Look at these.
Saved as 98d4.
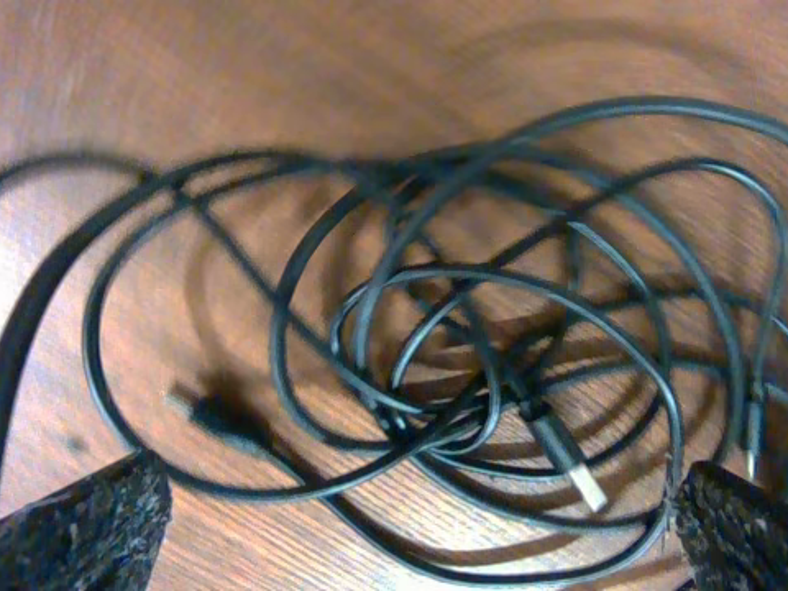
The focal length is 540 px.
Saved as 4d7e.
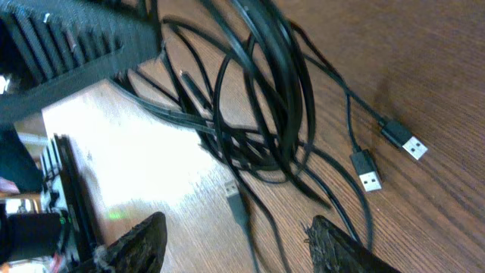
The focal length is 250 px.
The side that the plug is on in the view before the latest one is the right.
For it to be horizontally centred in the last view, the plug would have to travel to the left.
